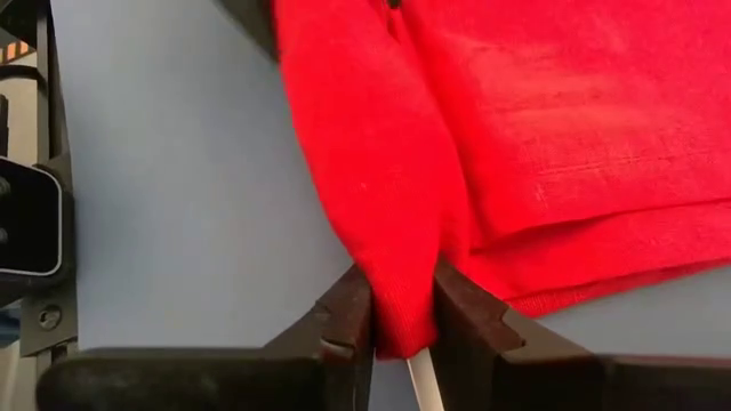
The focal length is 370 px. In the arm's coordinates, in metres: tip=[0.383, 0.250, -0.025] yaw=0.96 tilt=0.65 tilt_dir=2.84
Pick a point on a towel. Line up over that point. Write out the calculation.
Towel: pixel (511, 123)
Going straight down, the gripper lands at: (401, 269)
Offset right in the picture ≈ 0.037 m
Offset up in the picture ≈ 0.050 m
Picture right, in the arm's axes = (cos(yaw), sin(yaw)) = (cos(0.96), sin(0.96)) = (0.574, 0.819)
Picture up, in the arm's axes = (-sin(yaw), cos(yaw)) = (-0.819, 0.574)
Move = offset right * picture right + offset up * picture up = 0.037 * (0.574, 0.819) + 0.050 * (-0.819, 0.574) = (-0.020, 0.059) m
Goal = tip + move = (0.383, 0.250) + (-0.020, 0.059) = (0.363, 0.309) m
Length of the move = sqrt((-0.020)^2 + 0.059^2) = 0.062 m
Lined up to begin with (within 0.02 m)? 0.062 >= 0.02, so no
